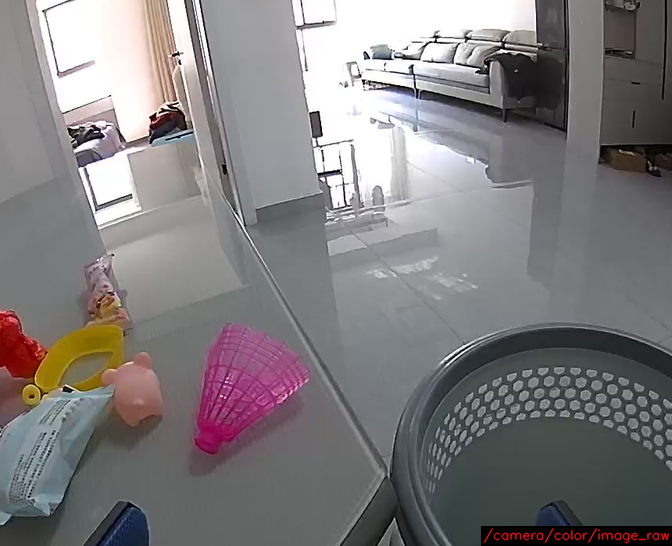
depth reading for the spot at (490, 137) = 3.79 m
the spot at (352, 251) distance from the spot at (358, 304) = 0.44 m
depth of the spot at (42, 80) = 1.87 m
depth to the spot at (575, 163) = 3.13 m
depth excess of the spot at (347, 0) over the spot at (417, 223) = 3.66 m
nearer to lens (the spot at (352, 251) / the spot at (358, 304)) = the spot at (358, 304)
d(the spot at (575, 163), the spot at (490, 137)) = 0.85 m
